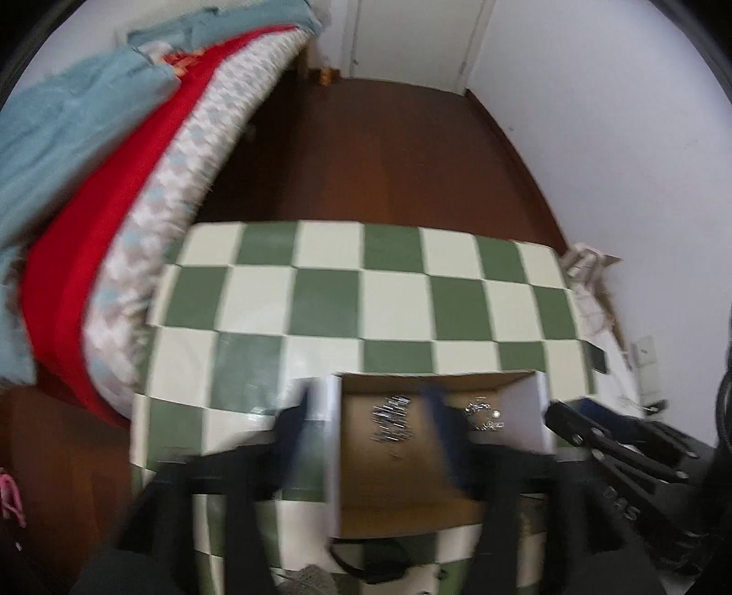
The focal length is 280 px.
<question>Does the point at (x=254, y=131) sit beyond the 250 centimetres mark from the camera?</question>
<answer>Nope</answer>
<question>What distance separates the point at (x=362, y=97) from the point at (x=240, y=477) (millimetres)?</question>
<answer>1862 millimetres</answer>
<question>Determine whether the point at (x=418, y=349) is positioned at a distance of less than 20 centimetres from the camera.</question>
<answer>Nope</answer>
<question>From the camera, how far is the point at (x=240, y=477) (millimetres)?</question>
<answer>63 millimetres</answer>
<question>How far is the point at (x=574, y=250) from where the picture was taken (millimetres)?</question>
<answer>572 millimetres</answer>
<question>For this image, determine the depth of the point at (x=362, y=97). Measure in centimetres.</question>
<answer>135.0 centimetres</answer>
